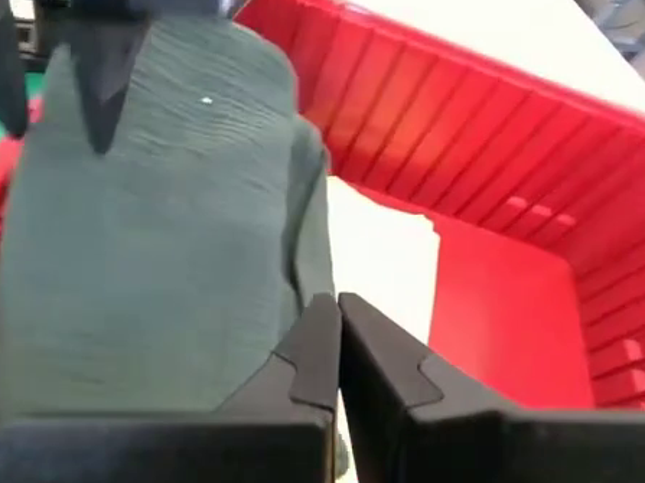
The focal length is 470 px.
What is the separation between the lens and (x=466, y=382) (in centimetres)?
6.7

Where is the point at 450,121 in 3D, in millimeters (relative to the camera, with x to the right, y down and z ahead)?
(131, -123, 495)

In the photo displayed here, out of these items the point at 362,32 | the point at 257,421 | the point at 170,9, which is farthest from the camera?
the point at 362,32

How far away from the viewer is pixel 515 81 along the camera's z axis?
455mm

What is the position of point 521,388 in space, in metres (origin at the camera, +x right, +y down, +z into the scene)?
(0.198, 0.147, 0.481)

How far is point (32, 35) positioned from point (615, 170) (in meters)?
0.648

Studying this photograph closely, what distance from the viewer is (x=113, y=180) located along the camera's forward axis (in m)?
0.221

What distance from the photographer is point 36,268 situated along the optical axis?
198 mm

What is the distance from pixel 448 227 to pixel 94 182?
44.3 cm

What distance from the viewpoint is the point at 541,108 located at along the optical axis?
473 millimetres

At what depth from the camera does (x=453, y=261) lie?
0.548 m

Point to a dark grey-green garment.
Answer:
[147, 244]

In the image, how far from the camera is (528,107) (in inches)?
18.63

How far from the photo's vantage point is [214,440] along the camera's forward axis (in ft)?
0.111

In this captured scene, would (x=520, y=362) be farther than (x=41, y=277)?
Yes

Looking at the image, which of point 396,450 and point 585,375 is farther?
point 585,375

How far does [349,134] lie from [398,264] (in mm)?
152

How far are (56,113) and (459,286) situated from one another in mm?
433
